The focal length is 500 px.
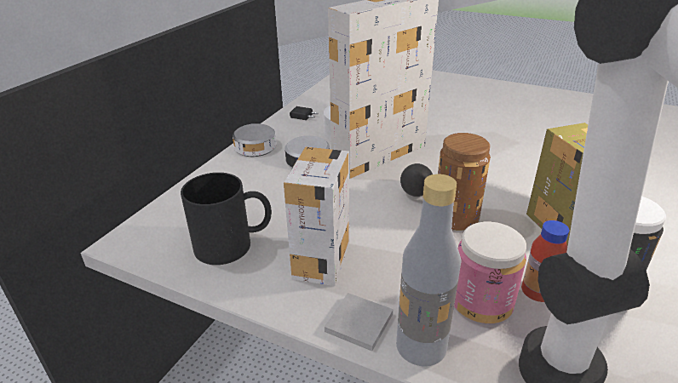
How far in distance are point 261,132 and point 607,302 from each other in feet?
2.320

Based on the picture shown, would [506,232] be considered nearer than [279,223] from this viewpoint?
Yes

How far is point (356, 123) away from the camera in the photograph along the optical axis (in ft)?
2.820

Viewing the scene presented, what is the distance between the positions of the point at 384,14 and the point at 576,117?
572 millimetres

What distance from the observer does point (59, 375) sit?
1097 millimetres

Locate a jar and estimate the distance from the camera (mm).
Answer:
(490,271), 575 mm

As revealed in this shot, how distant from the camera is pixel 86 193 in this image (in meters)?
1.047

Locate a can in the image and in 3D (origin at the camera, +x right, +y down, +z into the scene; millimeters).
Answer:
(254, 140), at (-165, -100, 969)

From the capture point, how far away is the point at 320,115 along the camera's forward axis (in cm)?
114.1

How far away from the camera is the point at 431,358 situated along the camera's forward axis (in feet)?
1.863

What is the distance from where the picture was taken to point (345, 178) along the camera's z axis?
665mm

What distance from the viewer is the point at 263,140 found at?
97.0 centimetres

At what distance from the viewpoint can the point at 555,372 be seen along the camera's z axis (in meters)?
0.525

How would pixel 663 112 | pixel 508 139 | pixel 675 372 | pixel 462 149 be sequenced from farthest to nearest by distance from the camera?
pixel 663 112 → pixel 508 139 → pixel 462 149 → pixel 675 372

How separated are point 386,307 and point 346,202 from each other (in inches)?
6.00

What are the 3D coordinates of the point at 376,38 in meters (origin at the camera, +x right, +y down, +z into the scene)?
(0.059, -0.246, 0.803)

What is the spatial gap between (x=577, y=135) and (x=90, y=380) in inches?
45.96

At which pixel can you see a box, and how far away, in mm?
(381, 76), 847 mm

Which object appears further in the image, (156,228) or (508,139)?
(508,139)

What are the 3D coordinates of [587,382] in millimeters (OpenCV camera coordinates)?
(254, 196, 515)
